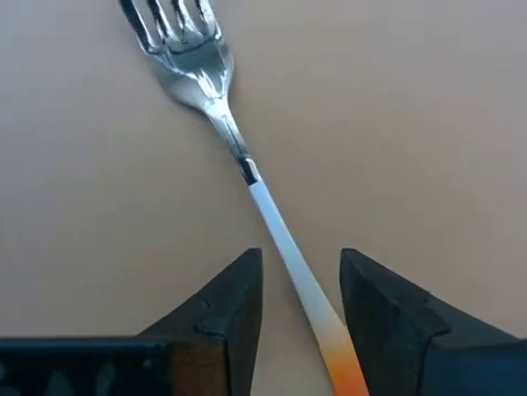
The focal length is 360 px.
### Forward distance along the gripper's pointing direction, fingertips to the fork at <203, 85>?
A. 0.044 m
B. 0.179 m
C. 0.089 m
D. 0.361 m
A.

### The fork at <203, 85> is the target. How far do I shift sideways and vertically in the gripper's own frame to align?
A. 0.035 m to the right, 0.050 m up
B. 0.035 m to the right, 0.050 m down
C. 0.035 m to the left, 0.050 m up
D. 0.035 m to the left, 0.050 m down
C.

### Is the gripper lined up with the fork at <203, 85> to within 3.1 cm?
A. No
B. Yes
A.

